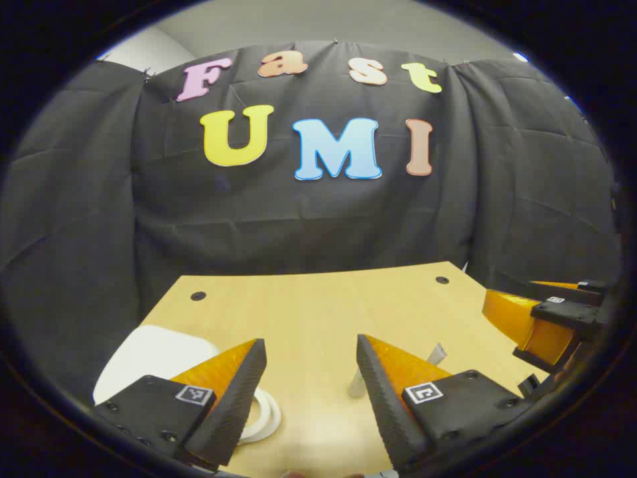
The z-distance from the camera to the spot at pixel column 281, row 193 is 95.8cm.
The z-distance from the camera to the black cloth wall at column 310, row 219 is 98.9cm.
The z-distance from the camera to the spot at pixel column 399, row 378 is 8.5cm.
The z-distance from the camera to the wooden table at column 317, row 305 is 63.6cm.
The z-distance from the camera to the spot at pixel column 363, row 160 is 89.1cm.
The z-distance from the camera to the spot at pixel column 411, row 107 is 74.6cm.
